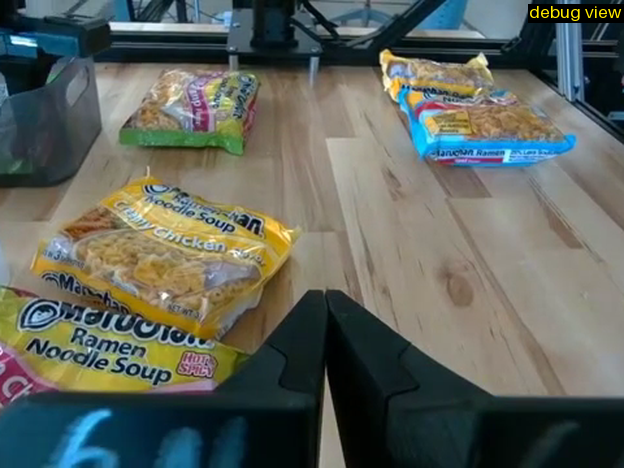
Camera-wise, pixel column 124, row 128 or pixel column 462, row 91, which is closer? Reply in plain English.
Looks like pixel column 124, row 128.
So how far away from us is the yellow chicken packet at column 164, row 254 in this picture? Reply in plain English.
Approximately 0.242 metres.
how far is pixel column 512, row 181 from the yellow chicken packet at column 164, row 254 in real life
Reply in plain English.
Around 0.311 metres, point to point.
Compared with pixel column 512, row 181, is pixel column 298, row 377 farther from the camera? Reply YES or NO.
NO.
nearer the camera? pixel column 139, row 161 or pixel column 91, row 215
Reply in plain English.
Pixel column 91, row 215 is nearer the lens.
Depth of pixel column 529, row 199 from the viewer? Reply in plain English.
0.369 metres.
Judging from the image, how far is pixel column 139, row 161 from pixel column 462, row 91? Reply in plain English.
It comes to 0.339 metres.
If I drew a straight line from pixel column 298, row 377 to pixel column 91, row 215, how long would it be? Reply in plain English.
Just about 0.252 metres.
